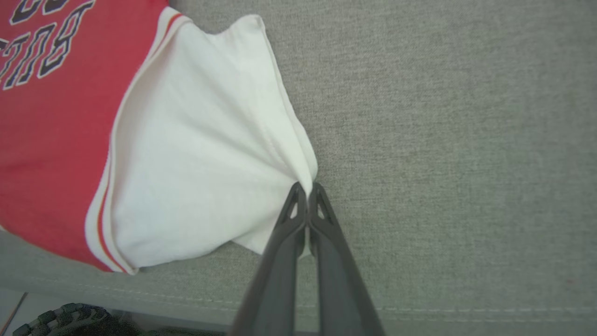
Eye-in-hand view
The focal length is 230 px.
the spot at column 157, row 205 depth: 11.8 cm.
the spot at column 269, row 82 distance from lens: 11.6 cm.
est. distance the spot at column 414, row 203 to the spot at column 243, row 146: 8.5 cm.
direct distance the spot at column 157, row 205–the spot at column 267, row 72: 8.9 cm.
